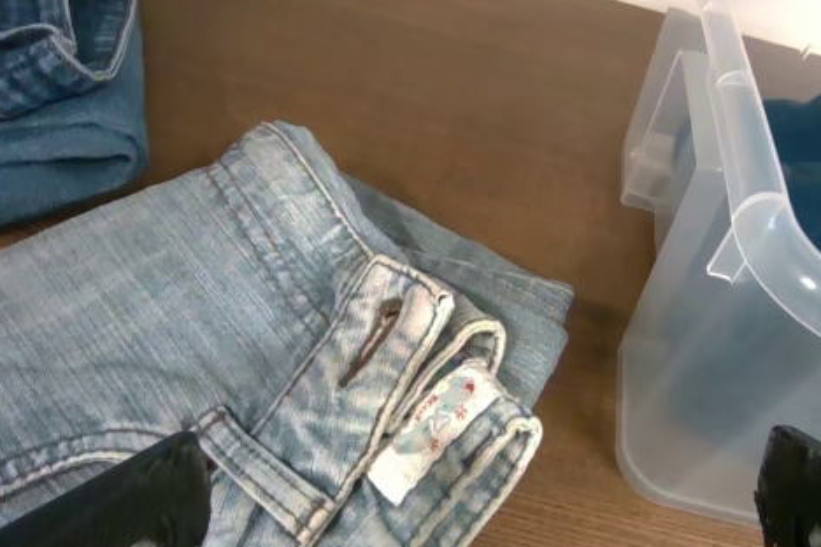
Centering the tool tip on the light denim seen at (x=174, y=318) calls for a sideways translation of 10.5cm left.
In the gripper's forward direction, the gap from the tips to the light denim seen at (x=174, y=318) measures 9.1cm.
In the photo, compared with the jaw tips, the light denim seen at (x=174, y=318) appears higher.
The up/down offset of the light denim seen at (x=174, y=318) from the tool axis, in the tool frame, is 2.9cm down.
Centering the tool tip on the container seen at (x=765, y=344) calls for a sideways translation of 7.3cm right.
